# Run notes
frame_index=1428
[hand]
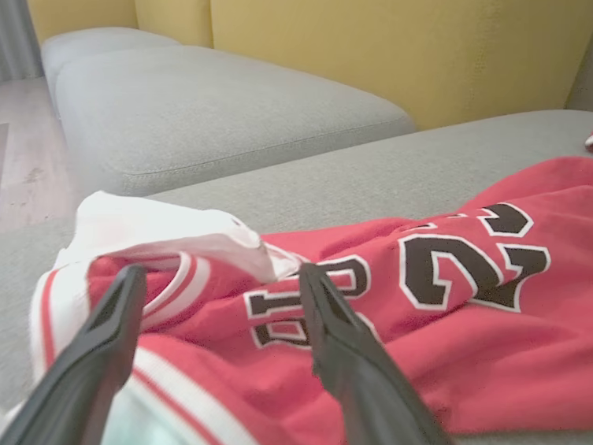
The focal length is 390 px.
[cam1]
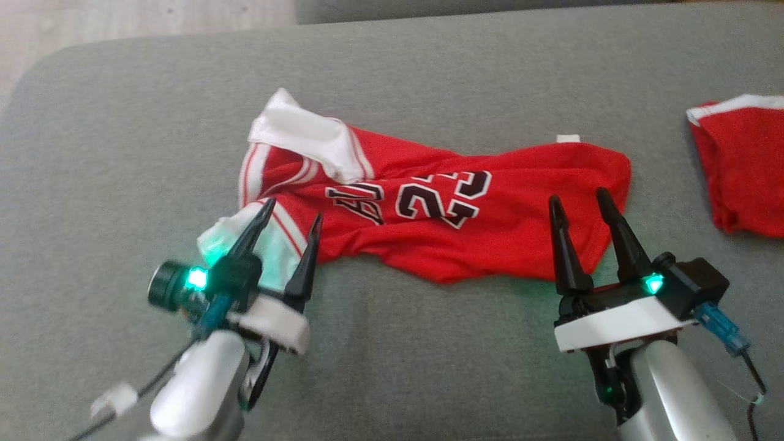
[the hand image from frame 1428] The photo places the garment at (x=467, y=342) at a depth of 172 mm.
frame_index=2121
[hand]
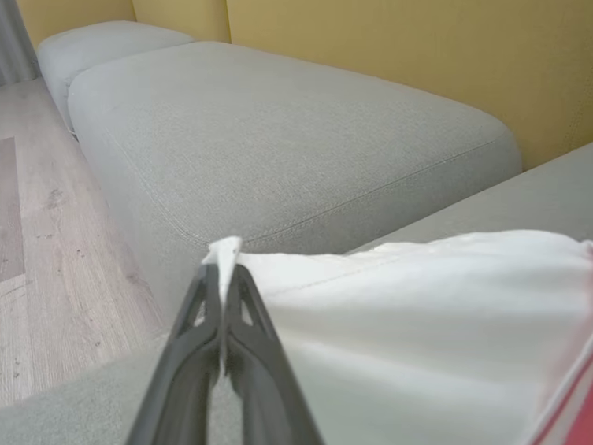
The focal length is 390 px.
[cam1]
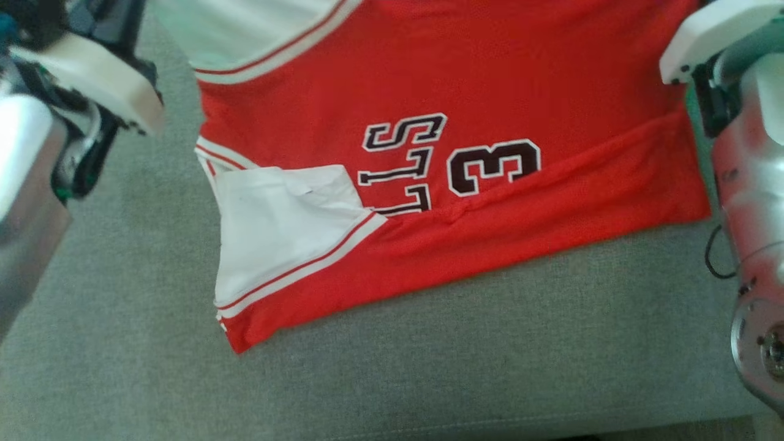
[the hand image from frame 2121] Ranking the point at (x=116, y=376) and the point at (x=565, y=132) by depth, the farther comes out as the point at (x=565, y=132).
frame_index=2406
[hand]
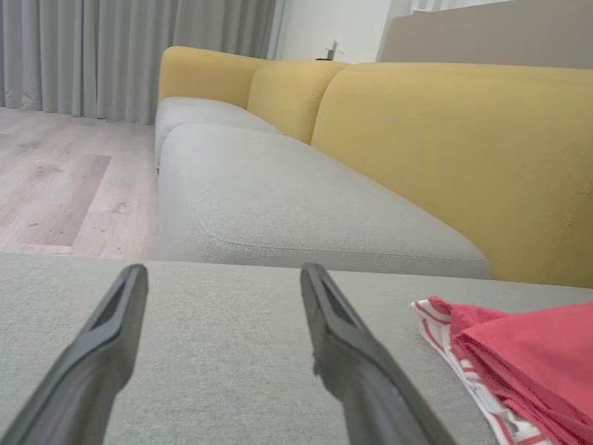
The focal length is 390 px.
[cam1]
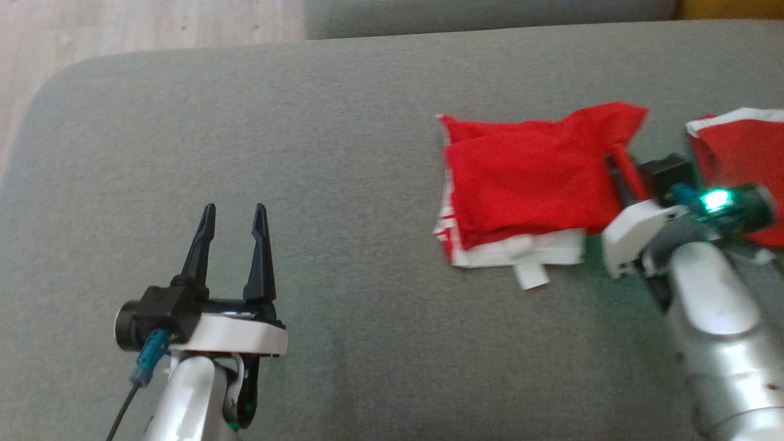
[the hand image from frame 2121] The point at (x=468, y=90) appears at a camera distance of 731 mm.
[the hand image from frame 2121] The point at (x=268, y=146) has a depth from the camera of 540 mm.
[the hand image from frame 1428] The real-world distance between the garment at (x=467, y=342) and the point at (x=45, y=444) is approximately 163 mm.
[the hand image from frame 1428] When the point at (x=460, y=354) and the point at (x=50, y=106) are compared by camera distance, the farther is the point at (x=50, y=106).
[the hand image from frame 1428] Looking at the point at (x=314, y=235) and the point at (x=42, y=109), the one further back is the point at (x=42, y=109).
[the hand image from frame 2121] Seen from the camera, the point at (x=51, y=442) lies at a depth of 201 mm.
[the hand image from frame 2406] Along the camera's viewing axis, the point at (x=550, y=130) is 744 mm out.
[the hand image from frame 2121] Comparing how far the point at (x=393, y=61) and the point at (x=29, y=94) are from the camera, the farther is the point at (x=29, y=94).
